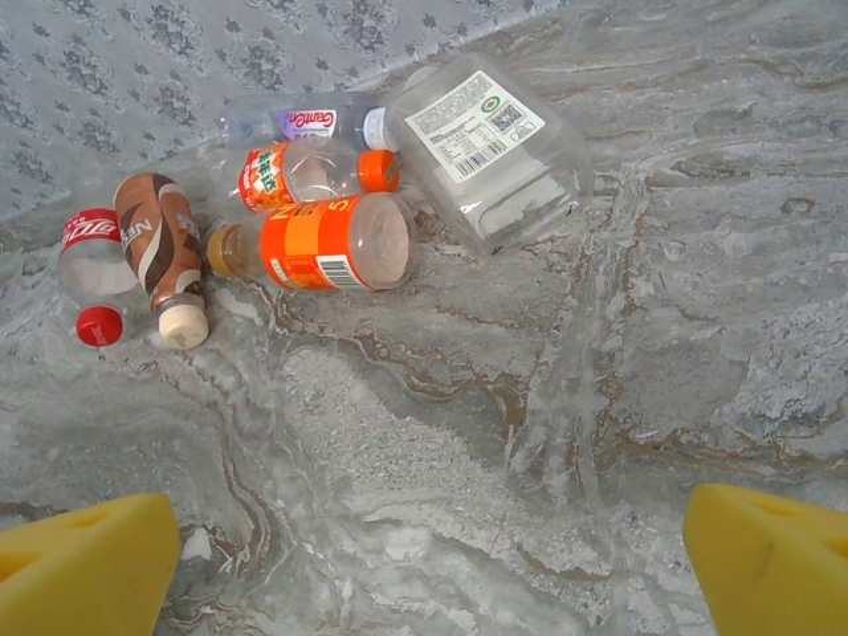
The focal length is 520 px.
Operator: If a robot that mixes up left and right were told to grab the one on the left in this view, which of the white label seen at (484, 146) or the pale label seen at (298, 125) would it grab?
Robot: the white label
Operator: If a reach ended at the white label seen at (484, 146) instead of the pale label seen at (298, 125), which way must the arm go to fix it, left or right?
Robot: left
